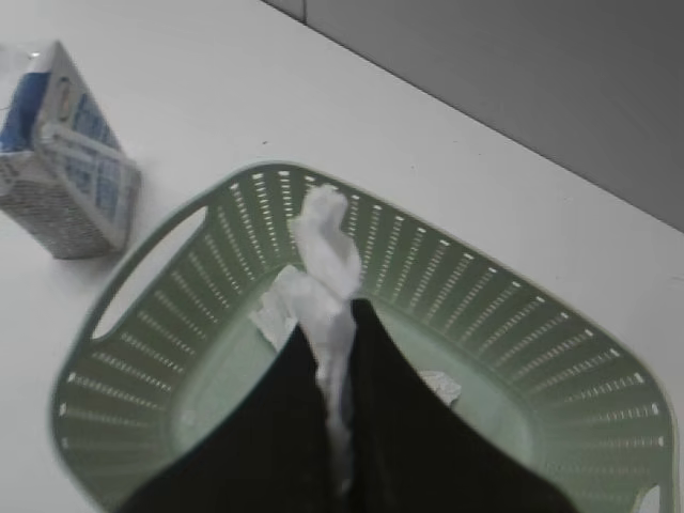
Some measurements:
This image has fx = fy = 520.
Does the spot at (x=355, y=342) lie farther from the camera than the spot at (x=566, y=57)?
A: No B: Yes
Answer: A
I'm checking: the spot at (x=137, y=33) further than 200 millimeters from the camera?
A: Yes B: No
Answer: A
Could you tell me how far apart the spot at (x=267, y=165) and the spot at (x=137, y=33) really are?
A: 374 millimeters B: 228 millimeters C: 614 millimeters
Answer: B
How far does the spot at (x=317, y=145) lie from the point of view of this shot?
A: 742 millimeters B: 157 millimeters C: 72 millimeters D: 341 millimeters
Answer: D
Determine the distance from the spot at (x=304, y=150) to the spot at (x=317, y=145).
Answer: 10 millimeters
Tell me which of the spot at (x=559, y=117) and the spot at (x=267, y=165) is more distant from the lens.
A: the spot at (x=559, y=117) B: the spot at (x=267, y=165)
Answer: A
